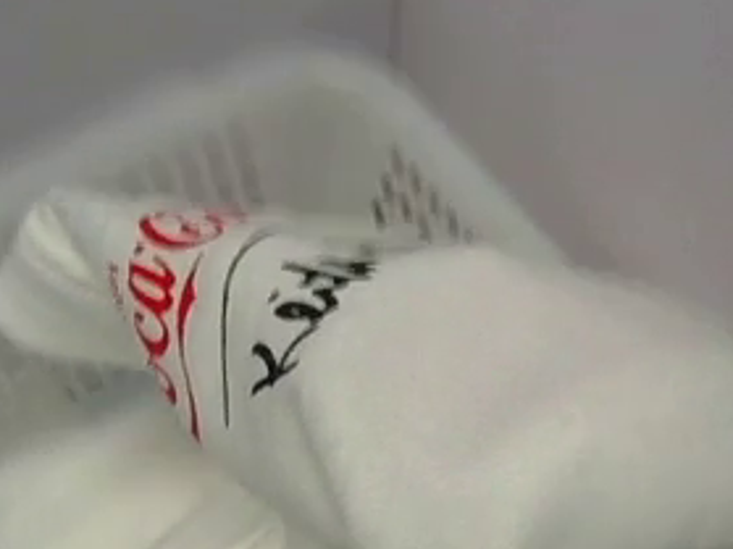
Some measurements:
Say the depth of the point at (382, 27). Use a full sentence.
In camera coordinates, the point at (382, 27) has a depth of 401 millimeters.
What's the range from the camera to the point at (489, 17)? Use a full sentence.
From the lens, the point at (489, 17) is about 346 millimeters away.
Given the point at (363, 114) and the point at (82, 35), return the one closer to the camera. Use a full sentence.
Between the point at (363, 114) and the point at (82, 35), the lens is nearest to the point at (82, 35).
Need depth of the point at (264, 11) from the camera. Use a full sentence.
Relative to the camera, the point at (264, 11) sits at a depth of 366 millimeters.
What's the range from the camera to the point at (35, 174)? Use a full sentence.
The point at (35, 174) lies at roughly 363 millimeters from the camera.
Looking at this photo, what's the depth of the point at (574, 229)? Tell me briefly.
The point at (574, 229) sits 350 millimeters from the camera.
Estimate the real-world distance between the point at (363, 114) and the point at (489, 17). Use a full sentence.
Between the point at (363, 114) and the point at (489, 17), the distance is 70 millimeters.
